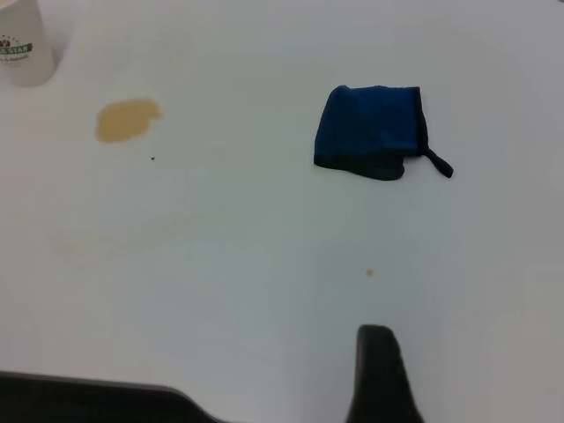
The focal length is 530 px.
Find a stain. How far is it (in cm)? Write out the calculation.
Position in the image: (126, 119)
Edge pixels: (97, 126), (160, 112)
Size in pixels = √((160 - 97)² + (126 - 112)²) = 65 px
True size ≈ 7.2 cm
Distance = focal length × true size / size in pixels = 530 × 7.2 / 65 = 58.7 cm
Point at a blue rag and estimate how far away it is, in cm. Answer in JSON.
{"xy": [373, 127], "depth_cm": 60.3}
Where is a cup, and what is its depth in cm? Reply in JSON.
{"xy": [26, 55], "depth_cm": 61.2}
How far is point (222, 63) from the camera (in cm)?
67.5
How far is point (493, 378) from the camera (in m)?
0.46
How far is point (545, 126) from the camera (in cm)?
61.8
